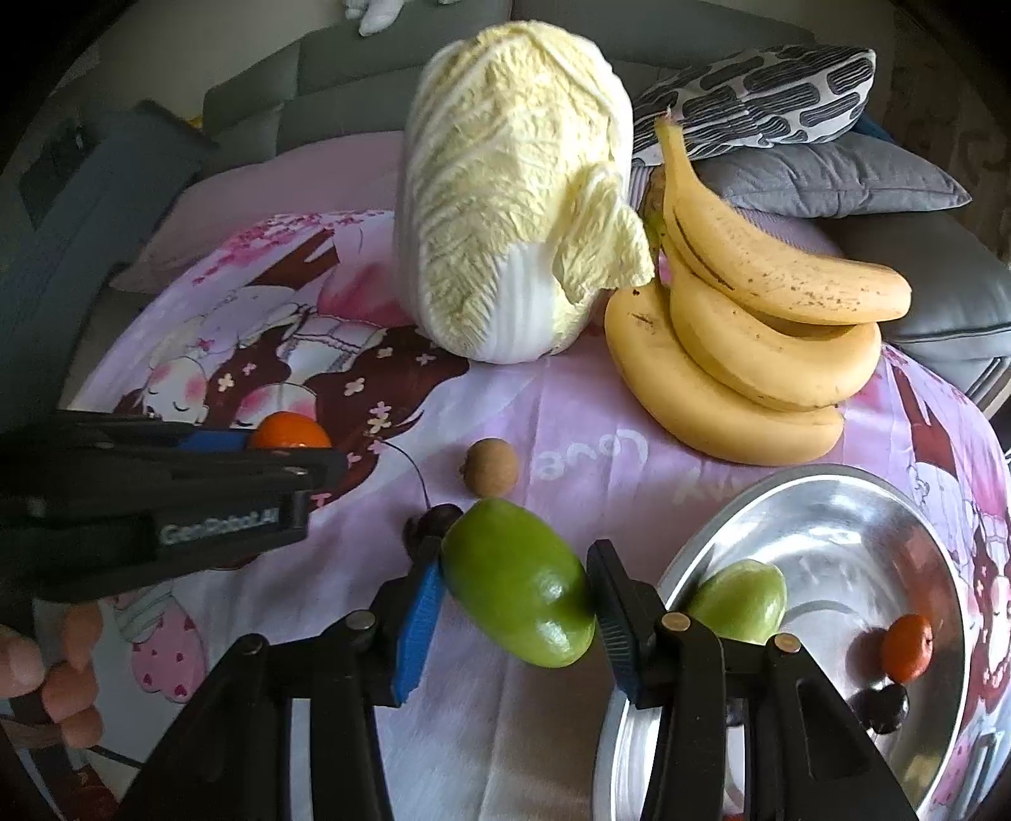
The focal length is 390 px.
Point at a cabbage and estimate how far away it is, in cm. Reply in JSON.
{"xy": [506, 190], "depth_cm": 11.9}
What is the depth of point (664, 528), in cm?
16.6
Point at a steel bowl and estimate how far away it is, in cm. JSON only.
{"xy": [841, 506], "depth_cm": 14.4}
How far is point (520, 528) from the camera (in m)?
0.106
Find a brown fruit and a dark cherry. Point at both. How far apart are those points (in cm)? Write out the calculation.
Brown fruit: at (490, 468), depth ≈ 16.5 cm
Dark cherry: at (436, 521), depth ≈ 15.1 cm
Difference across the image ≈ 2.9 cm
Depth difference = 16.5 − 15.1 = 1.4 cm
Total distance = √(difference across the image² + depth difference²) = √(2.9² + 1.4²) = 3.2 cm
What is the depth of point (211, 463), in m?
0.071
